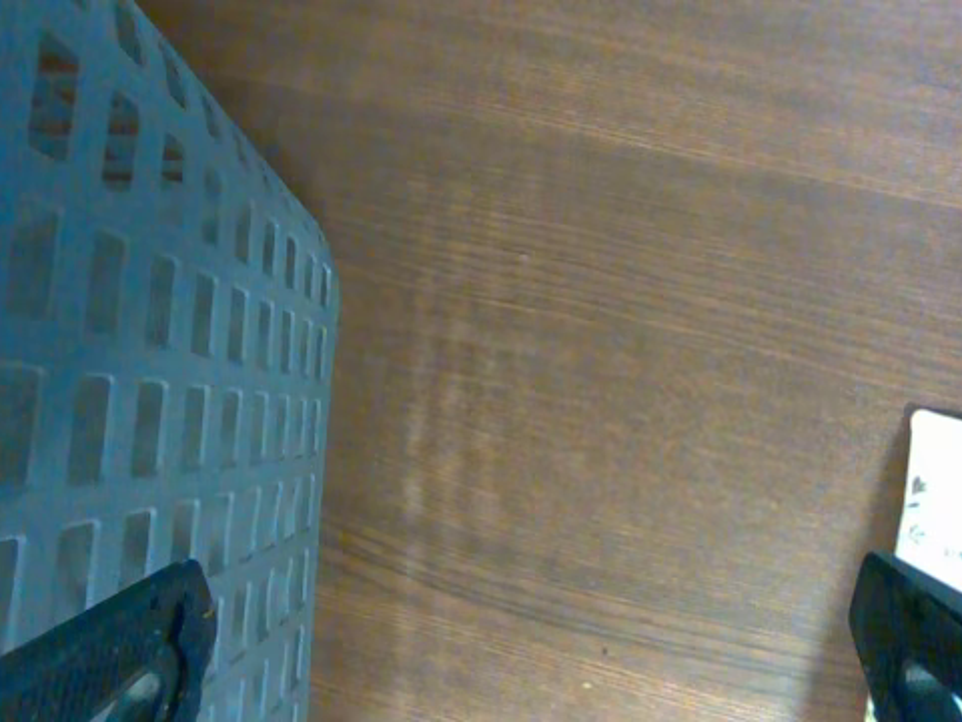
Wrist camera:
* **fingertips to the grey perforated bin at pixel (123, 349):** 5 inches
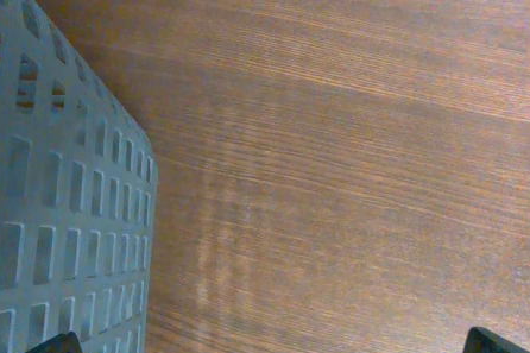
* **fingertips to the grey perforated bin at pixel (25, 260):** 5 inches
